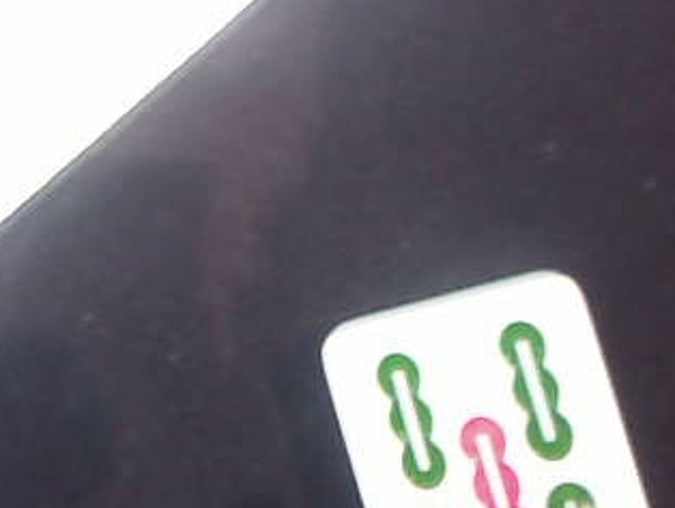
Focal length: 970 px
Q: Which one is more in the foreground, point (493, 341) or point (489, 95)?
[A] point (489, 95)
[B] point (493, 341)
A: [B] point (493, 341)
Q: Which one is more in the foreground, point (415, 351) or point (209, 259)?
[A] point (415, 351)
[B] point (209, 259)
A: [A] point (415, 351)
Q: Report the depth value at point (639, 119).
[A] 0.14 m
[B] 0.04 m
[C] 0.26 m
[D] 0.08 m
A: [A] 0.14 m
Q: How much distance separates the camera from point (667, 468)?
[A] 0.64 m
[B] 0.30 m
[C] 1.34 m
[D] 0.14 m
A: [D] 0.14 m
